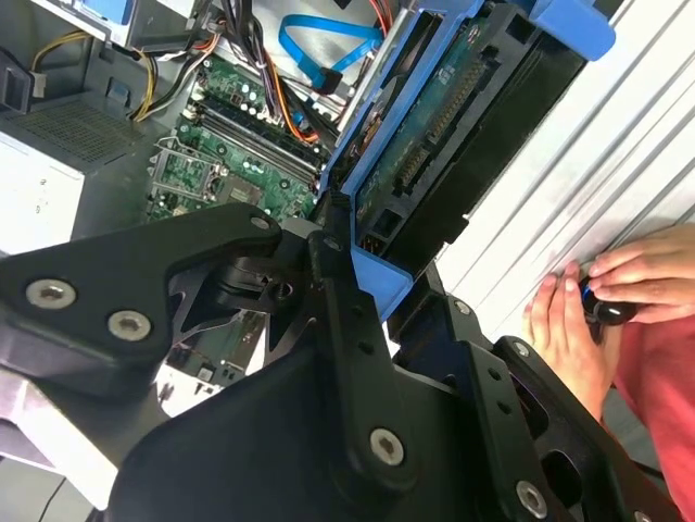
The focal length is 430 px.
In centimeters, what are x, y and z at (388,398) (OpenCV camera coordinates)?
(0.7, 2.4, 7.4)

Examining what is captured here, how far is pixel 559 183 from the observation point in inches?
18.07

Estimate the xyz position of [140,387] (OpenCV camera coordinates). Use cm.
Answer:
(-3.3, 2.1, 6.8)

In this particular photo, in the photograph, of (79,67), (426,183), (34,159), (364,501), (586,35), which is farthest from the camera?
(79,67)

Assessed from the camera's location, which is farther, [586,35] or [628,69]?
[628,69]

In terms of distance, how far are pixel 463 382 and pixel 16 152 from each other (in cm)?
37.9

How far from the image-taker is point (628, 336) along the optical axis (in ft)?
2.13

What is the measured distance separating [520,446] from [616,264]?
0.46 metres

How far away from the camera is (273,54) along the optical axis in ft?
1.33

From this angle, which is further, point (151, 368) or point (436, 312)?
point (436, 312)

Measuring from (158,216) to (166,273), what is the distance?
467 mm

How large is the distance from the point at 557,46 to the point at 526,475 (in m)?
0.09

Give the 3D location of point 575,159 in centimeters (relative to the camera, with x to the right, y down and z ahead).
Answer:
(23.9, -10.3, 44.5)

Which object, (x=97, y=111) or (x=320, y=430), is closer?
(x=320, y=430)

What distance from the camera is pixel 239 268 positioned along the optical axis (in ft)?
0.36

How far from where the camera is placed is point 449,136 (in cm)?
11.2

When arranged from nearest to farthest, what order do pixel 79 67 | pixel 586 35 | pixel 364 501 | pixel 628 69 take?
pixel 364 501, pixel 586 35, pixel 628 69, pixel 79 67

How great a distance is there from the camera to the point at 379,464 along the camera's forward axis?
6.2cm

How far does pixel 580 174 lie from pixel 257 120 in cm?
34.2

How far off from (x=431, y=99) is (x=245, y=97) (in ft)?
1.17

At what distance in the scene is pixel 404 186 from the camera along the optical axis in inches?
4.79

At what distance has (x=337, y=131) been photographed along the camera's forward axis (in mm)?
380

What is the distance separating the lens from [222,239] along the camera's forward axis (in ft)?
0.32
